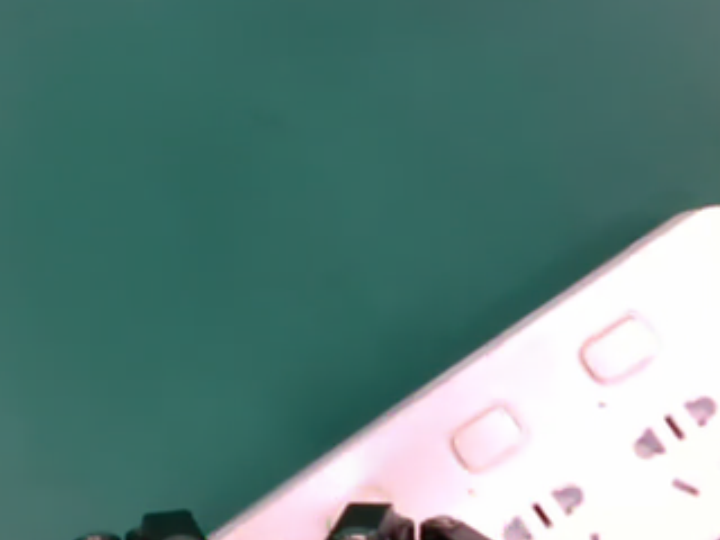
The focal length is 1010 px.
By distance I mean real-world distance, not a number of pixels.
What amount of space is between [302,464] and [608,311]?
0.102 meters

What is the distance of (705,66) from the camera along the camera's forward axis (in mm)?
309

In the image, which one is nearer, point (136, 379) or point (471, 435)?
point (471, 435)

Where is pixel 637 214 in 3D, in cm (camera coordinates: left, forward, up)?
(-8.2, 30.9, 1.6)

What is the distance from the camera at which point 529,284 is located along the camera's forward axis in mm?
310

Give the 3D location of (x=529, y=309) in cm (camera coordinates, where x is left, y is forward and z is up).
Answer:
(-5.1, 31.0, -1.2)

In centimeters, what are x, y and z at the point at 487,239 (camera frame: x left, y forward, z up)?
(-3.8, 31.1, 0.9)

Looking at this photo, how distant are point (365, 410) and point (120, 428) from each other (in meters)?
0.077

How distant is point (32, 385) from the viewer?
0.316 metres

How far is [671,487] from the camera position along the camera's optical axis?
281mm

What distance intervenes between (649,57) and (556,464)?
0.124 meters

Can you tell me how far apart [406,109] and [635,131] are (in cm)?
6.8

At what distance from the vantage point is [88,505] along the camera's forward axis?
31.4cm

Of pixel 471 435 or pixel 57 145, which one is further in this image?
pixel 57 145

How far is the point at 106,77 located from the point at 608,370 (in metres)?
0.175

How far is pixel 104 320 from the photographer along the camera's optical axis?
12.41 inches

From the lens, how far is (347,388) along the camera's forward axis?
0.311 metres

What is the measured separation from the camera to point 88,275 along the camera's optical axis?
0.316 meters

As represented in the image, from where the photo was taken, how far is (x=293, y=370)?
1.024 feet

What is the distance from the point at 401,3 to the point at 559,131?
0.203 feet

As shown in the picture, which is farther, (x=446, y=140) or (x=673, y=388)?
(x=446, y=140)
